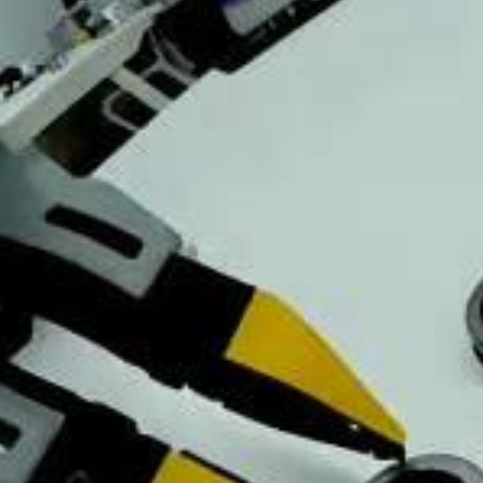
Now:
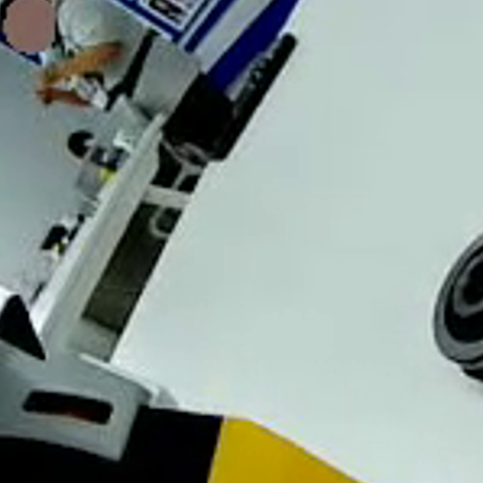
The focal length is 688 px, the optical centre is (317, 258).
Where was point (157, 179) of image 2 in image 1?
[129, 62]
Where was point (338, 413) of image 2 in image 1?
hidden
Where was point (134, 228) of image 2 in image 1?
[88, 100]
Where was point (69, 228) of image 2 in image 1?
[25, 74]
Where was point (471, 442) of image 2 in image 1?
[463, 421]
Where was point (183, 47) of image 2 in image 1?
out of view
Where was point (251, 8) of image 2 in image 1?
out of view
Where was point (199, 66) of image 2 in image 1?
out of view
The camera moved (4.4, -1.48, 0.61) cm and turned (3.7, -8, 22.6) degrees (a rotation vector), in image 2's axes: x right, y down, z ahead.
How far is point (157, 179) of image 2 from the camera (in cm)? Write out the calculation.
Same point in image 1: (129, 62)
Lens distortion: too large to triangulate
Depth by eye ≈ 214.7 cm
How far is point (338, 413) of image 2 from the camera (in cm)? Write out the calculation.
Same point in image 1: hidden, so can't triangulate
Depth by eye ≈ 23.7 cm
